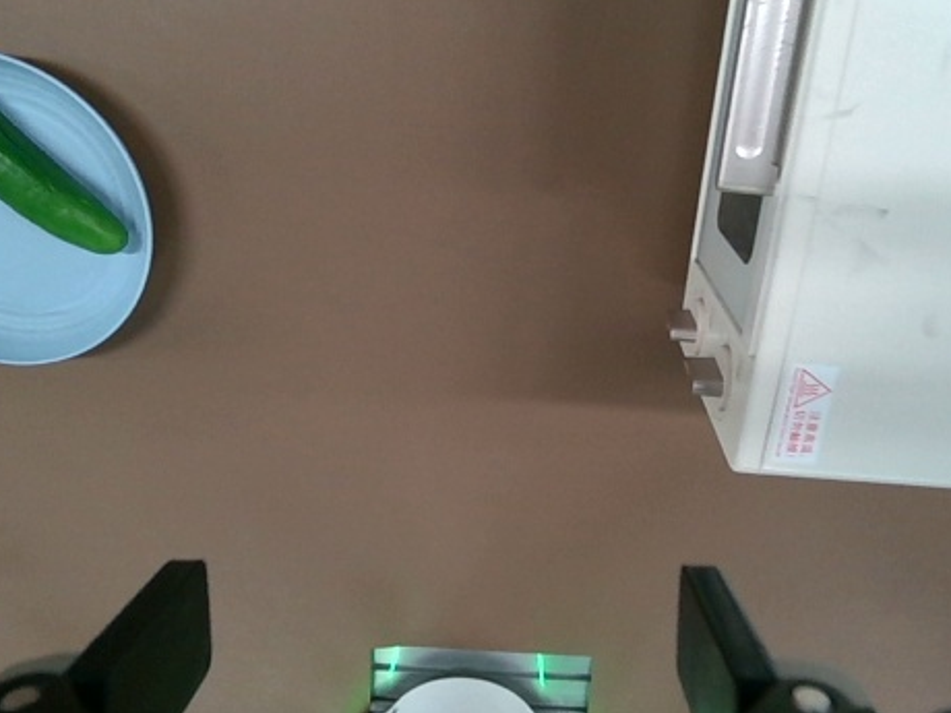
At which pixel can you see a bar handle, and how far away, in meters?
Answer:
<768, 34>, 0.346 metres
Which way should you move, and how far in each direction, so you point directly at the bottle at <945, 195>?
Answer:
I don't see a bottle.
